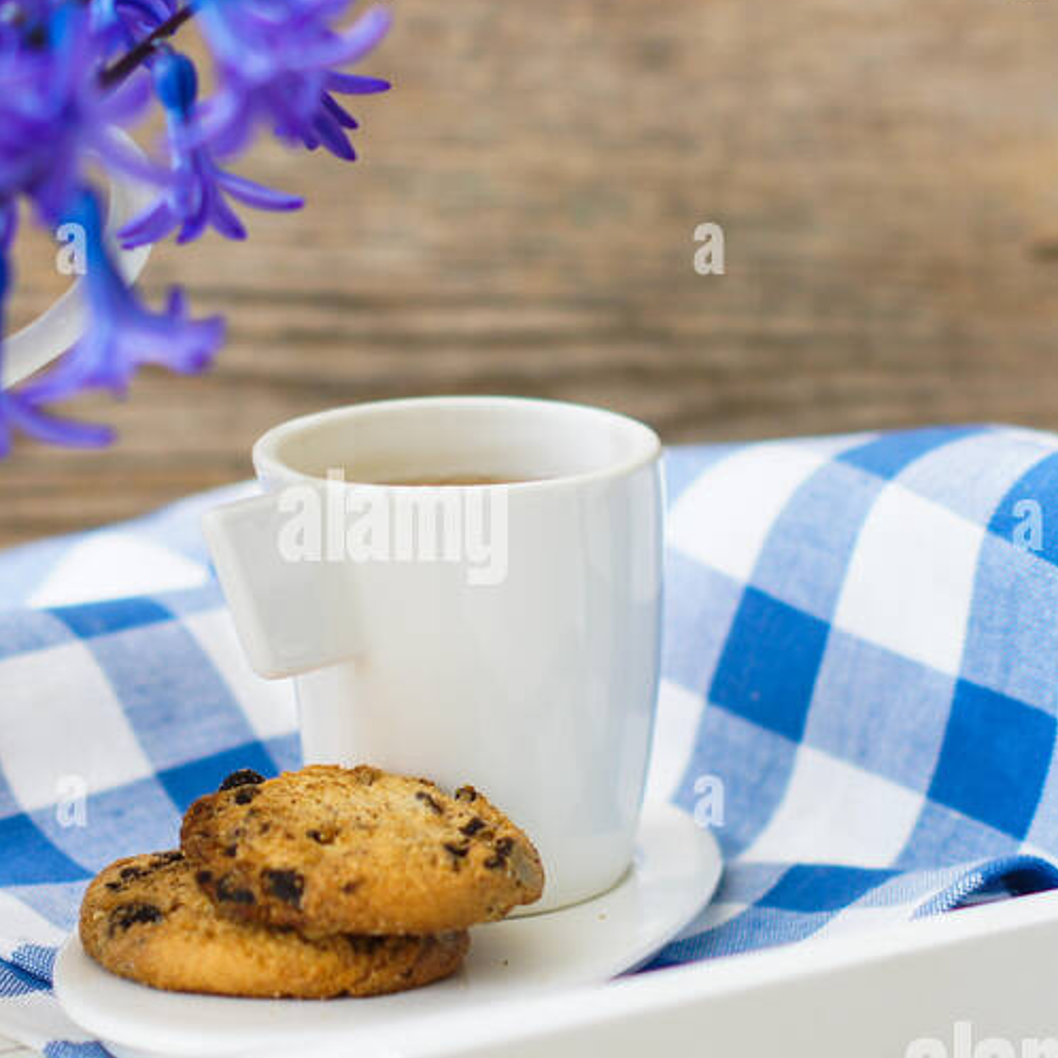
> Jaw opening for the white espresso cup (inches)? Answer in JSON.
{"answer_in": 3.0}
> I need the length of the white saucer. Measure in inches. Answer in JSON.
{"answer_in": 4.0}
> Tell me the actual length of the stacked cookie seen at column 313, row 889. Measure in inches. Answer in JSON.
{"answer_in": 2.8}
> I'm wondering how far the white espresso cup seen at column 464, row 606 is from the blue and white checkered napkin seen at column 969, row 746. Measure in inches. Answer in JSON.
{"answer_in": 4.7}
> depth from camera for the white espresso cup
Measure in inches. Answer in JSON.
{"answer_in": 25.7}
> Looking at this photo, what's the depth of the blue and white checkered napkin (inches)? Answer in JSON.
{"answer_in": 28.6}
